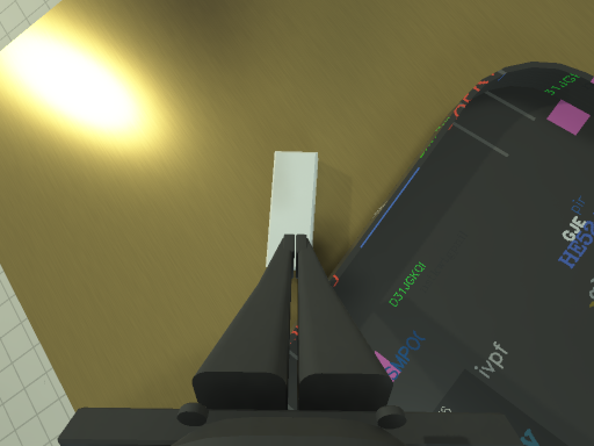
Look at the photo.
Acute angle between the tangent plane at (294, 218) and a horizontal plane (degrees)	0°
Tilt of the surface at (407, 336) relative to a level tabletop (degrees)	0°
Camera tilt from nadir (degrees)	8°
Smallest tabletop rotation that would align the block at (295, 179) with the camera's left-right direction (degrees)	86°
